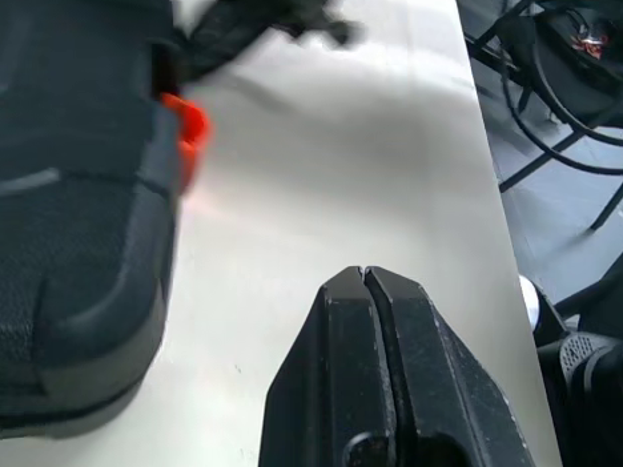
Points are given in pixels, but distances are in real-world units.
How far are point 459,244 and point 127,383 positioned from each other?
18.9 cm

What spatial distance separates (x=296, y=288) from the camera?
229 millimetres

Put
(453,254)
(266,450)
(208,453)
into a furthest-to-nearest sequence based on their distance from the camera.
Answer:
(453,254) → (208,453) → (266,450)

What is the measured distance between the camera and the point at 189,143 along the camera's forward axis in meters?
0.213

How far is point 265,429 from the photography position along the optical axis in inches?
2.47

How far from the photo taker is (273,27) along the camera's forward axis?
0.263m

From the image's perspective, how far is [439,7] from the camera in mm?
458

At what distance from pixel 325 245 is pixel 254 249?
0.036 meters

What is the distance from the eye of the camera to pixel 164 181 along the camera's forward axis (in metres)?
0.170

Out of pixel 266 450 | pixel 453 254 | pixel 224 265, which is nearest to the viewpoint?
pixel 266 450

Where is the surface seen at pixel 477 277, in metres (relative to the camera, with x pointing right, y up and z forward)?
(0.087, -0.023, 0.273)

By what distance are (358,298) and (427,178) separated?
0.806 feet

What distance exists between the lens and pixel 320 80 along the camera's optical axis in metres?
0.331

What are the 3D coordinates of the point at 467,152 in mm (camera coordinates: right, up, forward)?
(100, 52, 338)

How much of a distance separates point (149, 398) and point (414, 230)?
0.159m

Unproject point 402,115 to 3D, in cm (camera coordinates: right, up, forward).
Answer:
(5.9, 7.6, 34.0)

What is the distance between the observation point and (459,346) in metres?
0.070

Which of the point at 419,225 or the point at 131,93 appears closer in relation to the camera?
the point at 131,93

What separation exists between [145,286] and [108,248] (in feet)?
0.048

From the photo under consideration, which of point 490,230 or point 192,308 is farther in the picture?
point 490,230

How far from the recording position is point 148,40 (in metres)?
0.211

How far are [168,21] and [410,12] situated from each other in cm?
26.9

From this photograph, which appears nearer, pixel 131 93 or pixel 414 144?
pixel 131 93
